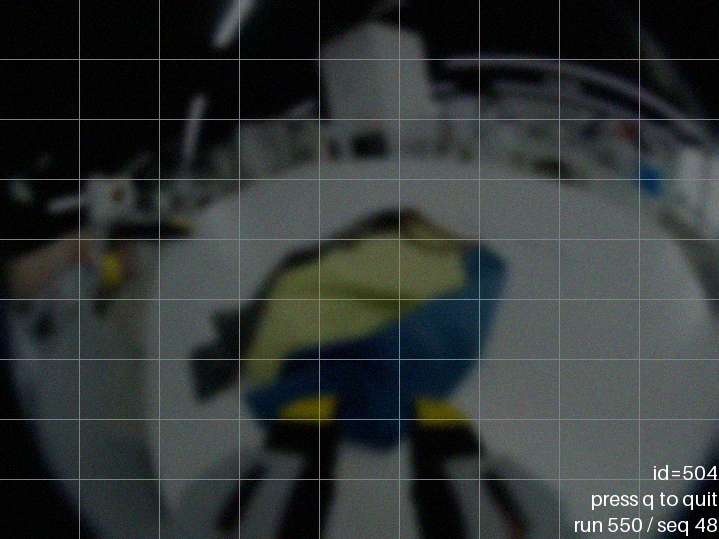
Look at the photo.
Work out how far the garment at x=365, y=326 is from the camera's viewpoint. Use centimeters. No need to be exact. 20 centimeters
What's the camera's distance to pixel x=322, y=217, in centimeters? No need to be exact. 52 centimeters
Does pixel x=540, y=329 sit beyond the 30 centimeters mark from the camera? No
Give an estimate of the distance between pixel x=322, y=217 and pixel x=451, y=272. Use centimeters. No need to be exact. 35 centimeters
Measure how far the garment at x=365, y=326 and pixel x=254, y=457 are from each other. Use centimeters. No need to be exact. 16 centimeters
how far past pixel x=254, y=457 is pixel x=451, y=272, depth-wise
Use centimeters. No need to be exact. 22 centimeters
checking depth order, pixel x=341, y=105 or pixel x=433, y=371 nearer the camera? Pixel x=433, y=371
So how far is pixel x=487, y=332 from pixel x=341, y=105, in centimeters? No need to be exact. 333 centimeters
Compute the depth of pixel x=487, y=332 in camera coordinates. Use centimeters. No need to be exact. 18 centimeters
